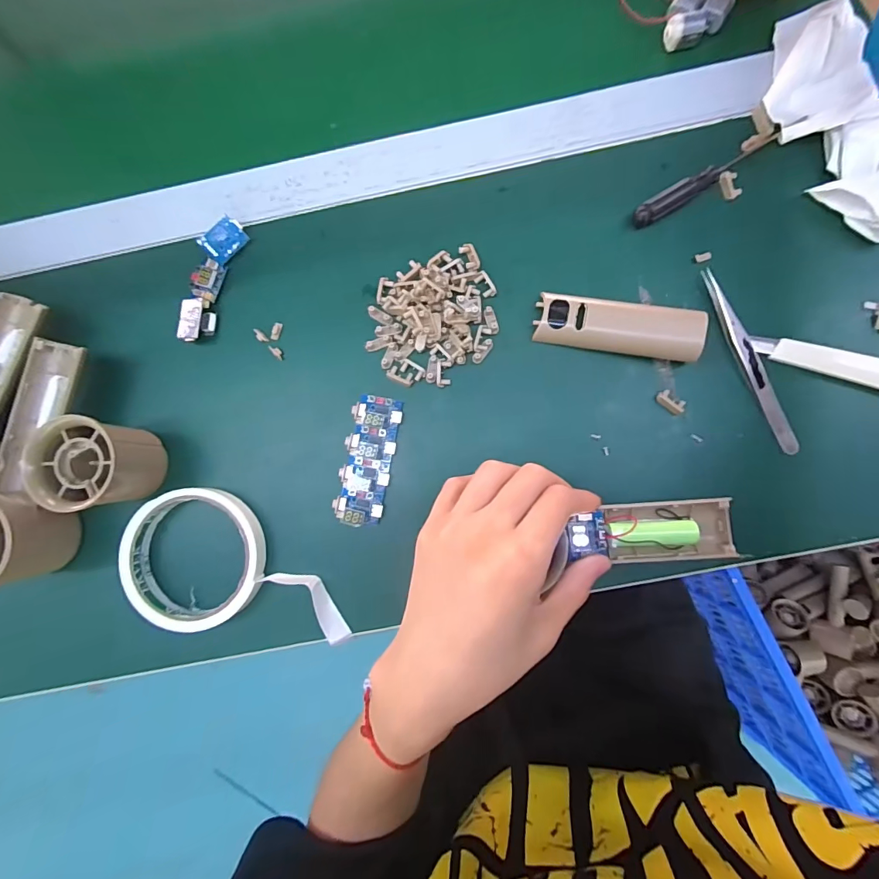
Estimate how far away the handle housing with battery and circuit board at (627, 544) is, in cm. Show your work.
Edge pixels: (553, 555), (730, 519)
Actual size parallel to the image plane ~ 10.5 cm
Size in the image = sqrt((730 - 553)**2 + (555 - 519)**2) = 181 px
Focal length ~ 440 px
Depth = focal length * actual size / size in the image = 440 * 10.5 / 181 = 25.5 cm
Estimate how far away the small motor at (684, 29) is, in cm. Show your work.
Edge pixels: (663, 32), (706, 31)
Actual size parallel to the image plane ~ 3.1 cm
Size in the image = sqrt((706 - 663)**2 + (32 - 31)**2) = 43 px
Depth = focal length * actual size / size in the image = 440 * 3.1 / 43 = 31.7 cm
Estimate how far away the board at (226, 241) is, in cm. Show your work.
Edge pixels: (207, 256), (241, 225)
Actual size parallel to the image plane ~ 3.2 cm
Size in the image = sqrt((241 - 207)**2 + (256 - 225)**2) = 46 px
Depth = focal length * actual size / size in the image = 440 * 3.2 / 46 = 30.6 cm
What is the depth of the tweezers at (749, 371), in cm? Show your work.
Edge pixels: (704, 268), (795, 454)
Actual size parallel to the image plane ~ 13.7 cm
Size in the image = sqrt((795 - 704)**2 + (454 - 268)**2) = 207 px
Depth = focal length * actual size / size in the image = 440 * 13.7 / 207 = 29.1 cm
